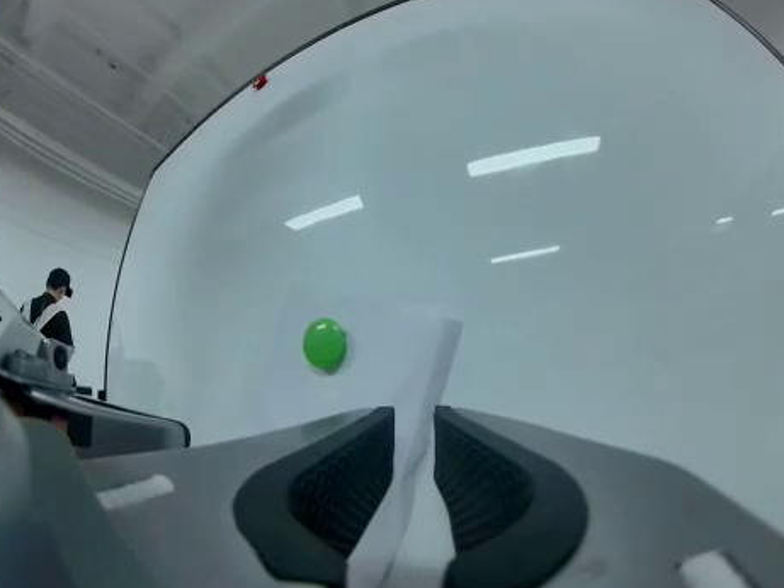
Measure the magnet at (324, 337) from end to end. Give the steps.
True span ≈ 3.2 cm
Opposite edges: (324, 318), (324, 373)
Apparent span = 373 − 318 = 55 px
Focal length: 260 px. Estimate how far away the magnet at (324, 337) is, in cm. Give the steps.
Distance = focal length × true span / apparent span = 260 × 3.2 / 55 = 15.1 cm
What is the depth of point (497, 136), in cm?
15.0
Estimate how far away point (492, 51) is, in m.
0.174
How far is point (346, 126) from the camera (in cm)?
20.4
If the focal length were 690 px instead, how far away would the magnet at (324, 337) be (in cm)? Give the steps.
Distance = focal length × true span / apparent span = 690 × 3.2 / 55 = 40.1 cm
